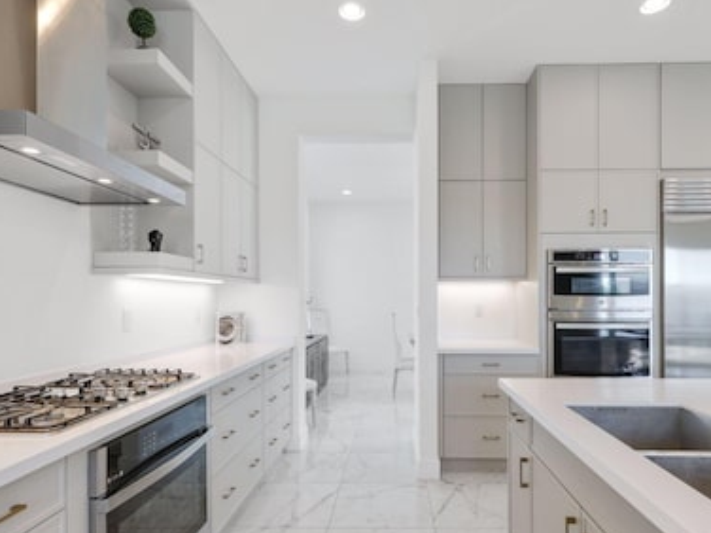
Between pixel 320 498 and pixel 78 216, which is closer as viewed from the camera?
pixel 78 216

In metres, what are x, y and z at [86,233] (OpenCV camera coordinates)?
(-1.26, -0.15, 2.36)

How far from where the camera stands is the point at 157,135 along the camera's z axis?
9.43 ft

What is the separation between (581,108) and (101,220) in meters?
3.14

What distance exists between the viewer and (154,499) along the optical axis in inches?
65.5

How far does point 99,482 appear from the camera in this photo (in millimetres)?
1365

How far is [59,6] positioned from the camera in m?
1.79

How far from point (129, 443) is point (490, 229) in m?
2.94

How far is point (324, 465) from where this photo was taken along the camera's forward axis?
350 cm

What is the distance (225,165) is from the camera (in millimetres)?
3328

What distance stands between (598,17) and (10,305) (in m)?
3.37

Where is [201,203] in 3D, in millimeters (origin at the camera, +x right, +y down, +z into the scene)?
(-886, -357, 2890)

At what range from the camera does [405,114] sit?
3983 millimetres

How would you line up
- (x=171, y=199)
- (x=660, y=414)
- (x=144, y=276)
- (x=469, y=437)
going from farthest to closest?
(x=469, y=437) > (x=144, y=276) > (x=171, y=199) > (x=660, y=414)

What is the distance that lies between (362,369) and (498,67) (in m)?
5.36

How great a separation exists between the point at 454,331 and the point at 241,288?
5.89ft

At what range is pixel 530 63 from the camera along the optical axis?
136 inches

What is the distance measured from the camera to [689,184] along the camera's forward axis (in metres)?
3.23

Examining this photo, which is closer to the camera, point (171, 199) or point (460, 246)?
point (171, 199)

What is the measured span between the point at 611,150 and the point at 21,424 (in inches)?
143

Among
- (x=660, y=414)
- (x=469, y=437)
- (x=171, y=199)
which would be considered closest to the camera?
(x=660, y=414)

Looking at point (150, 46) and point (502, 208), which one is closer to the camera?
point (150, 46)

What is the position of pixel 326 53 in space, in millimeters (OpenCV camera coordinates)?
(-182, -1429, 3378)
